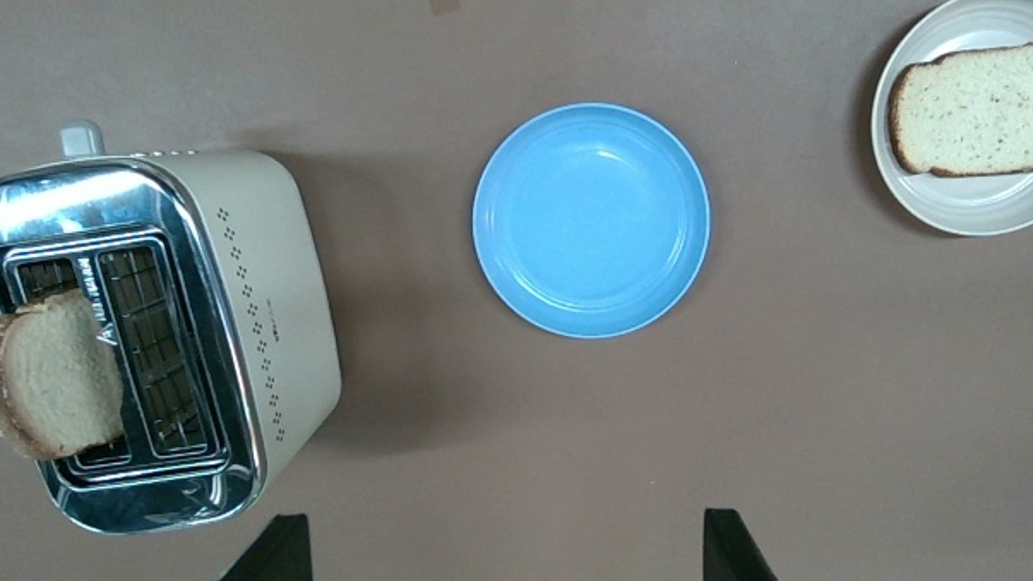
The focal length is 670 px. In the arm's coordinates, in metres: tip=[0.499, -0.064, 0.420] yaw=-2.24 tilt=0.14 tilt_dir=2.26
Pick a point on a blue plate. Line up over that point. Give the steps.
Blue plate: pixel (591, 221)
Where the gripper would land: (555, 237)
Gap right in the image ~ 0.032 m
Gap up in the image ~ 0.013 m
Image right, in the arm's axes = (cos(yaw), sin(yaw)) = (cos(-2.24), sin(-2.24)) = (-0.620, -0.784)
Image up, in the arm's axes = (-sin(yaw), cos(yaw)) = (0.784, -0.620)
Move = gap right * image right + gap up * image up = 0.032 * (-0.620, -0.784) + 0.013 * (0.784, -0.620) = (-0.010, -0.033) m
Goal = tip + move = (0.499, -0.064) + (-0.010, -0.033) = (0.489, -0.097) m
Distance to move = sqrt((-0.010)**2 + (-0.033)**2) = 0.034 m
Lined up before the move (within 0.02 m)? 0.034 >= 0.02, so no
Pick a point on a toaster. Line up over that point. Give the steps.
Toaster: pixel (189, 249)
Where the gripper would land: (555, 237)
Gap right in the image ~ -0.221 m
Gap up in the image ~ 0.027 m
Image right, in the arm's axes = (cos(yaw), sin(yaw)) = (cos(-2.24), sin(-2.24)) = (-0.620, -0.784)
Image up, in the arm's axes = (-sin(yaw), cos(yaw)) = (0.784, -0.620)
Move = gap right * image right + gap up * image up = -0.221 * (-0.620, -0.784) + 0.027 * (0.784, -0.620) = (0.158, 0.157) m
Goal = tip + move = (0.499, -0.064) + (0.158, 0.157) = (0.657, 0.093) m
Distance to move = sqrt(0.158**2 + 0.157**2) = 0.223 m
Lined up before the move (within 0.02 m)? 0.223 >= 0.02, so no
